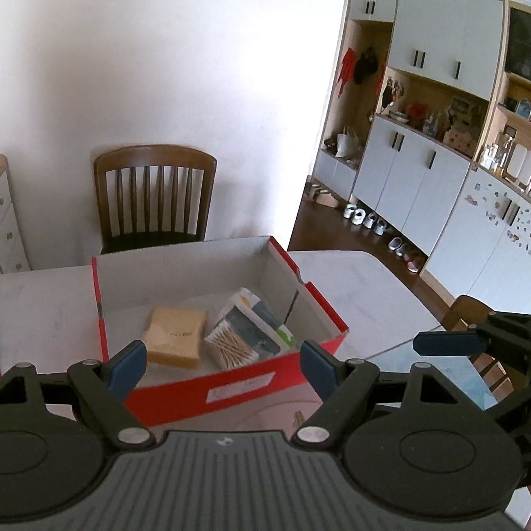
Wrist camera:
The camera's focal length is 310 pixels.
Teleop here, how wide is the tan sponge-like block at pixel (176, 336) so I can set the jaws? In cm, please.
Approximately 7.9cm.
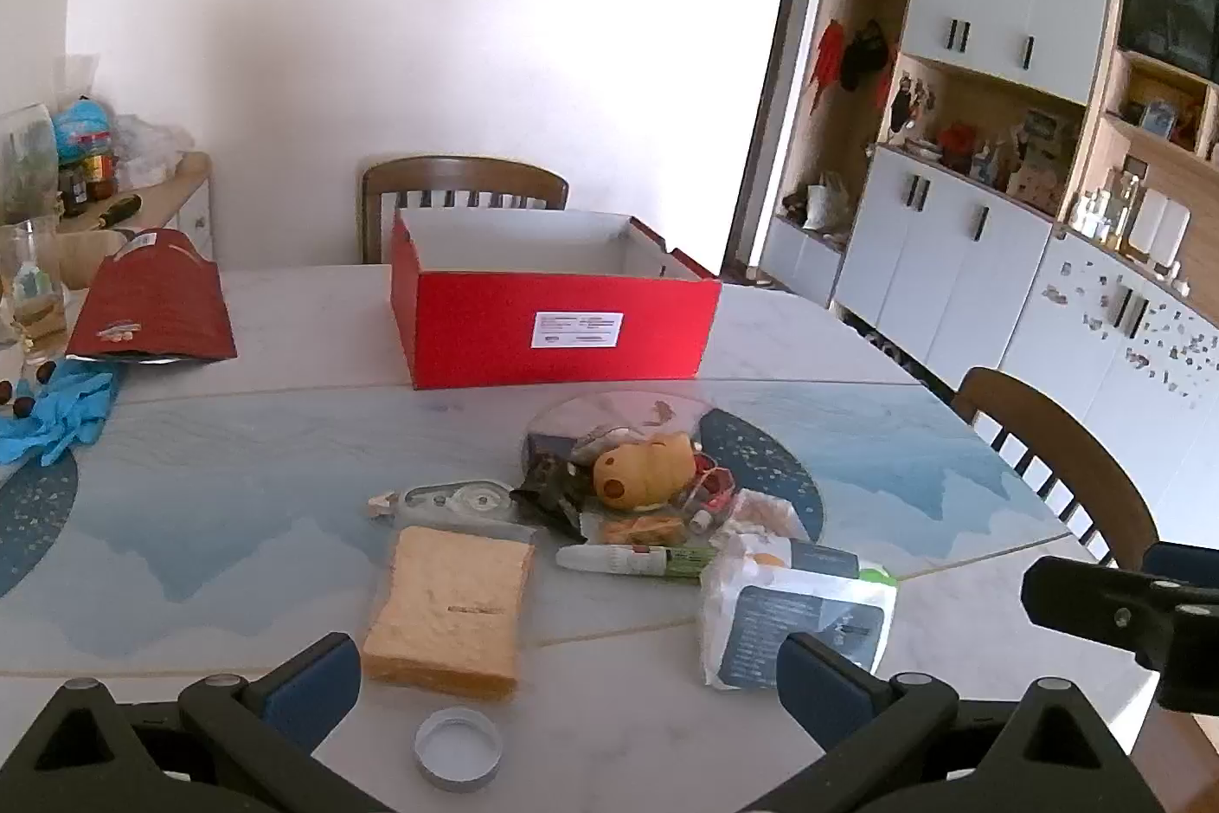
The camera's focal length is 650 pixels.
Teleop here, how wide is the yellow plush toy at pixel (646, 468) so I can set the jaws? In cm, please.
Approximately 4.4cm.
